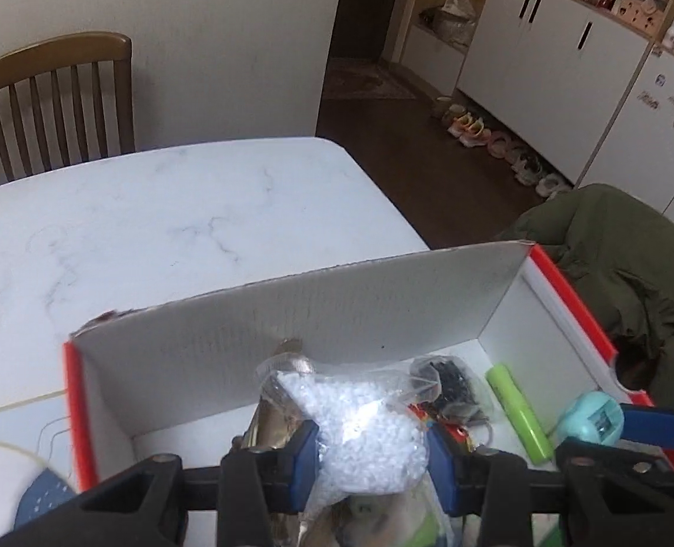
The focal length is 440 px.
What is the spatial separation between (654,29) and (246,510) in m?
2.066

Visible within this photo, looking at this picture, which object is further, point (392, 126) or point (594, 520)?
point (392, 126)

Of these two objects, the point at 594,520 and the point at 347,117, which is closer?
the point at 594,520

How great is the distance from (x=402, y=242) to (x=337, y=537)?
0.277 meters

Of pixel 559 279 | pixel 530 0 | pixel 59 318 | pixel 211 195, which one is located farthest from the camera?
pixel 530 0

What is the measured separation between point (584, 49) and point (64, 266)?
6.565 ft

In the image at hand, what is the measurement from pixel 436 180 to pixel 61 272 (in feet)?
5.759

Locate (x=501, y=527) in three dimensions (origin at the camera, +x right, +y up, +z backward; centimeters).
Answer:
(2.8, -4.3, -6.2)

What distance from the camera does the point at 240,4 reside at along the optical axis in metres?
0.943

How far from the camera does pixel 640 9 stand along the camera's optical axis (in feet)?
4.318

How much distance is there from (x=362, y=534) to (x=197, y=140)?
118.8 centimetres

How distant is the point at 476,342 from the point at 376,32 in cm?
292.1

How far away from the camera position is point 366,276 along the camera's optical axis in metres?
0.233

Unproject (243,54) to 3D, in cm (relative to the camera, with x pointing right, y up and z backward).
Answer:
(-25.8, 58.8, -105.3)

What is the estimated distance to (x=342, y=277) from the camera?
22.5cm

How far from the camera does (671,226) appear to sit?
1.617ft

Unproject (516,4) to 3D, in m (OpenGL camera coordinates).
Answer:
(0.838, 1.382, -1.764)

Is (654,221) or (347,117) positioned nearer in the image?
(654,221)

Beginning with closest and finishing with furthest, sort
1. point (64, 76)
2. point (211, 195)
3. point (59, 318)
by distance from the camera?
point (59, 318), point (211, 195), point (64, 76)

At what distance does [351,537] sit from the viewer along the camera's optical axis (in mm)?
199

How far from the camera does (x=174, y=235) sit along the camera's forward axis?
37.5 centimetres

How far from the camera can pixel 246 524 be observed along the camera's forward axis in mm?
66

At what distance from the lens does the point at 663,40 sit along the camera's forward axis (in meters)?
1.170
